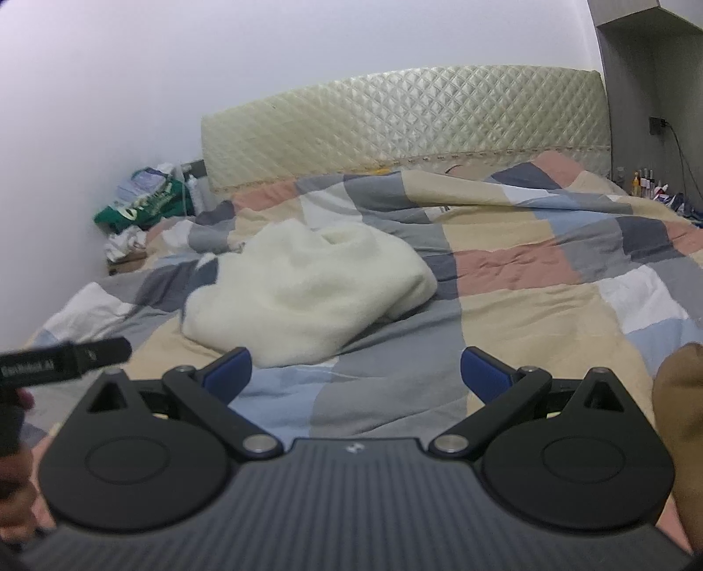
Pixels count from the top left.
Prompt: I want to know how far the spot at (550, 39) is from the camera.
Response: 98.7 cm.

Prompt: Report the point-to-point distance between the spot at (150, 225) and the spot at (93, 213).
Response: 32.3 cm.

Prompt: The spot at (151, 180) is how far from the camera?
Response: 130.1 cm.

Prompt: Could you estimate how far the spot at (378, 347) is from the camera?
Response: 43.5 cm.

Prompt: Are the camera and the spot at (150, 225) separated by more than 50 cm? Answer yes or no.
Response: Yes.

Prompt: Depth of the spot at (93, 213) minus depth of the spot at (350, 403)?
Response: 80.4 cm.

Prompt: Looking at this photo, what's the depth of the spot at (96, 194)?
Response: 115.3 cm.

